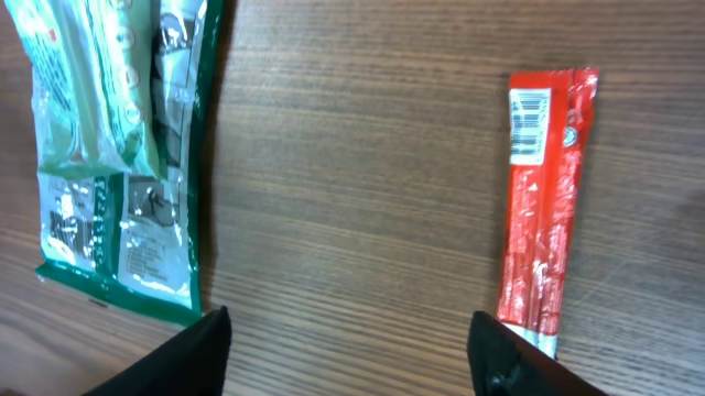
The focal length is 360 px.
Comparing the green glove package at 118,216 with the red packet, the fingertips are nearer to the red packet.
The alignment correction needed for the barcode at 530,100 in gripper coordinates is 7.8 cm to the right and 4.6 cm up.
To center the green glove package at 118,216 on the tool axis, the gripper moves 16.0 cm to the left and 4.2 cm down.
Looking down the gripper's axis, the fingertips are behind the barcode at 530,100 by 8.6 cm.
